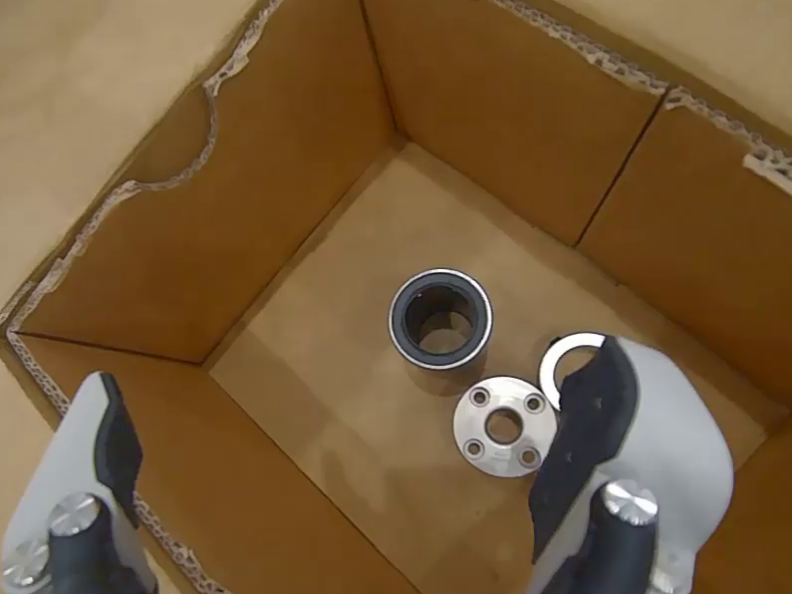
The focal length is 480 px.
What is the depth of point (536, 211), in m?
0.282
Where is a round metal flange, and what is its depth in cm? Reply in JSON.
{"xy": [505, 422], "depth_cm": 28.4}
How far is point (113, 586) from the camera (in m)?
0.068
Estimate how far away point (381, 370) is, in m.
0.311
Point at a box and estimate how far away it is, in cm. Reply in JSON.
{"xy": [704, 115], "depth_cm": 14.0}
